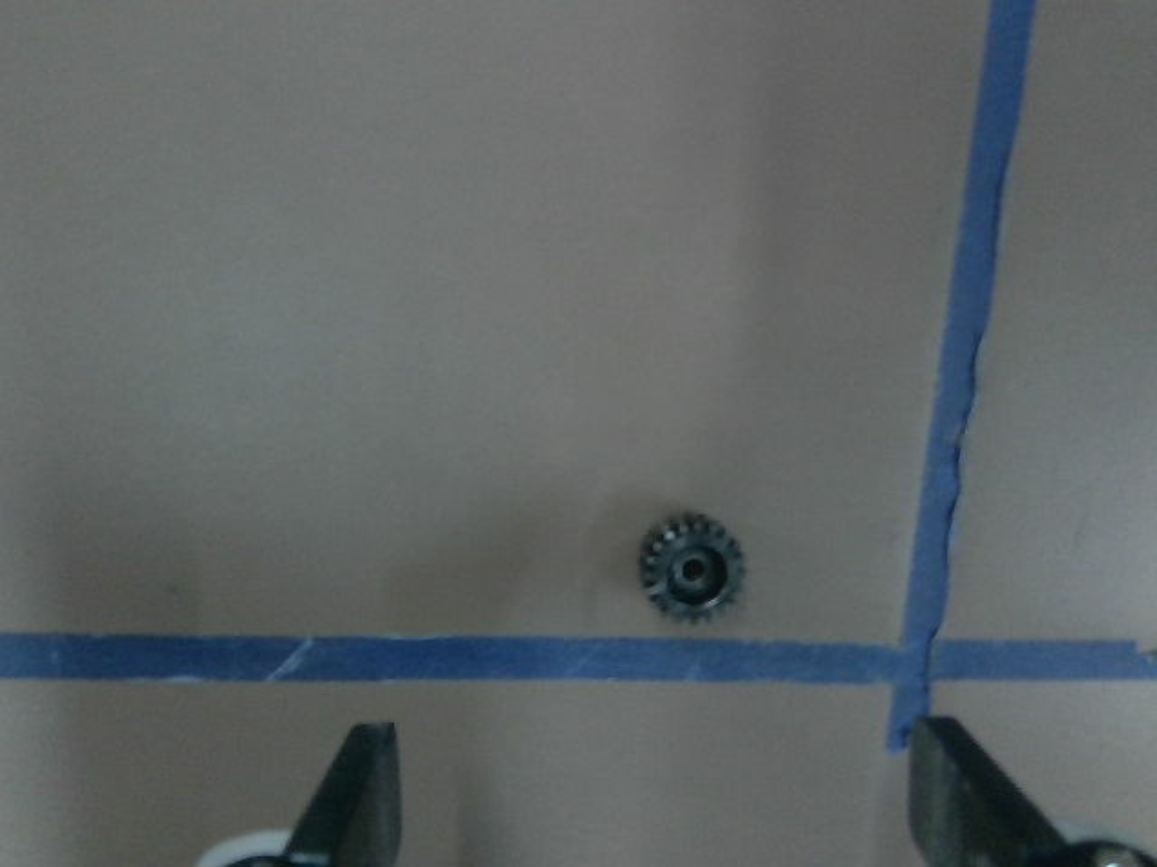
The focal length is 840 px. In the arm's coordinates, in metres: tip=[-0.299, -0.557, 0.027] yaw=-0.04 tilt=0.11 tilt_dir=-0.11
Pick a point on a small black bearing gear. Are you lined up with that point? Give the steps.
Small black bearing gear: pixel (693, 569)
Where the gripper would land: (626, 681)
Error right in the picture ≈ 0.014 m
Error up in the picture ≈ 0.026 m
Picture right, in the arm's axes = (cos(yaw), sin(yaw)) = (cos(-0.04), sin(-0.04)) = (0.999, -0.040)
Picture up, in the arm's axes = (-sin(yaw), cos(yaw)) = (0.040, 0.999)
Move = error right × picture right + error up × picture up = 0.014 × (0.999, -0.040) + 0.026 × (0.040, 0.999) = (0.015, 0.025) m
New position = tip + move = (-0.299, -0.557) + (0.015, 0.025) = (-0.284, -0.532) m
Length of the move = √(0.015² + 0.025²) = 0.029 m
Lined up (within 0.02 m)? 0.029 ≥ 0.02, so no
